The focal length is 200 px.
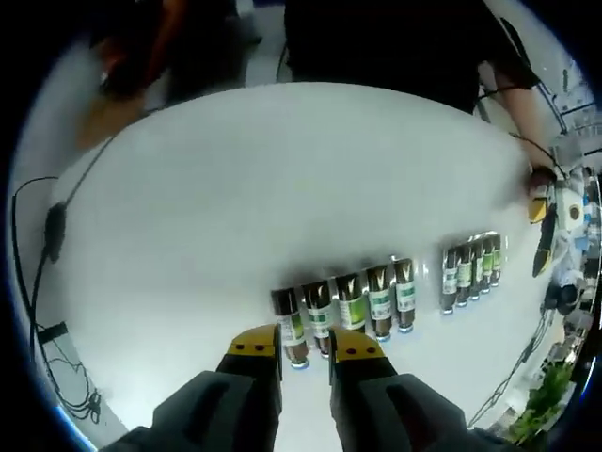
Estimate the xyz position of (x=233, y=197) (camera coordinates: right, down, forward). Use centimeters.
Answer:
(-6.1, -2.7, 14.8)

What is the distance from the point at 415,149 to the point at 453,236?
0.10 m

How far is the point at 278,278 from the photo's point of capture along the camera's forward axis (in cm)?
15.2

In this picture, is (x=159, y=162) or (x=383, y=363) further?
(x=159, y=162)

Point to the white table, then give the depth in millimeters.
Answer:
(234, 178), 148 millimeters

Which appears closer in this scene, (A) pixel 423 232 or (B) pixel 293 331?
(B) pixel 293 331

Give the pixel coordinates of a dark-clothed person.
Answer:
(376, 39)

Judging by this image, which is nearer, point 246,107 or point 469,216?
point 246,107

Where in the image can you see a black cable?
[51,231]

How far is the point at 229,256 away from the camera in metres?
0.15

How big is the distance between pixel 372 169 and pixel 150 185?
20.5cm

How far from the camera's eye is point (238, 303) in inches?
5.85

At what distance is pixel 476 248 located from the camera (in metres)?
0.16

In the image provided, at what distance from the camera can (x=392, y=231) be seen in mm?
164

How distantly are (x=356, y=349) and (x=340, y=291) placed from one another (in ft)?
0.23

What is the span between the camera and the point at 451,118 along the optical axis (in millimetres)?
178

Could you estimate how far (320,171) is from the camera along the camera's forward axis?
0.16 metres

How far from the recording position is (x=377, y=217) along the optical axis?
0.16 m

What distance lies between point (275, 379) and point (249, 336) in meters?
0.03

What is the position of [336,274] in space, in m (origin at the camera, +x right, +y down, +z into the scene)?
(0.021, 0.034, 0.156)
